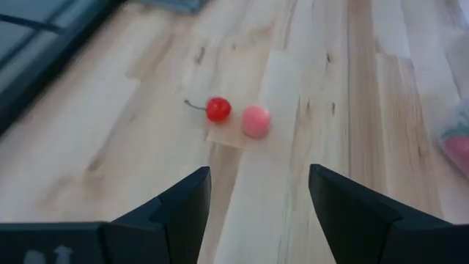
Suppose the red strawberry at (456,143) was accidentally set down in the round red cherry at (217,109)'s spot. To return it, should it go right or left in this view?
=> Right.
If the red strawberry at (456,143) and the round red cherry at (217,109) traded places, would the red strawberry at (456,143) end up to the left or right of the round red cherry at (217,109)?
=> Left.
